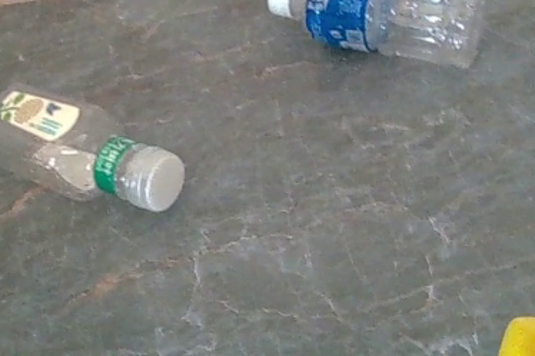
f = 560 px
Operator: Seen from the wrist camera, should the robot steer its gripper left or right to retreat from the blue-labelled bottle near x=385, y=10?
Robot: Left
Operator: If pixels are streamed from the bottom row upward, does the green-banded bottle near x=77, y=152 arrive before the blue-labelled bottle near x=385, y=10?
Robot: Yes
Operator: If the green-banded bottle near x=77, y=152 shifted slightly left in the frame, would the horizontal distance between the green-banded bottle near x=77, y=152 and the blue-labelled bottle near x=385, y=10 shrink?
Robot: No
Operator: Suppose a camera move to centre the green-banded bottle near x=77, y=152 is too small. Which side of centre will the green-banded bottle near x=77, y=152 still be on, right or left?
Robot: Left
